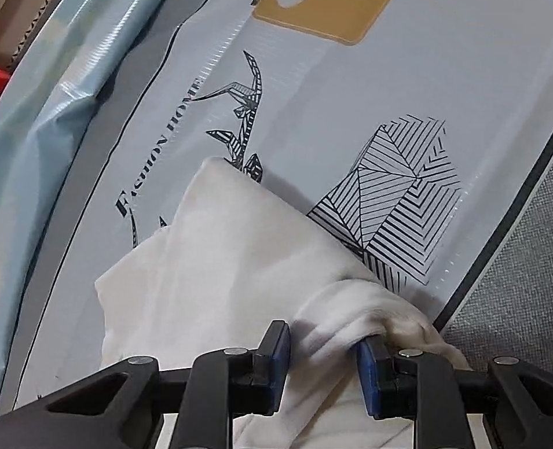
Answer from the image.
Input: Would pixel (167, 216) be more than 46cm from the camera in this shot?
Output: No
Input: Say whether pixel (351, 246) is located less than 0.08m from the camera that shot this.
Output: No
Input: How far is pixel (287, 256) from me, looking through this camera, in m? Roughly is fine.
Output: 0.17m
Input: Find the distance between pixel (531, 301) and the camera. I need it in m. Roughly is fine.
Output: 0.14m
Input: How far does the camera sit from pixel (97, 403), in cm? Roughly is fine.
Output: 8cm
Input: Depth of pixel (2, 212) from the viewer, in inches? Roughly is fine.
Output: 19in
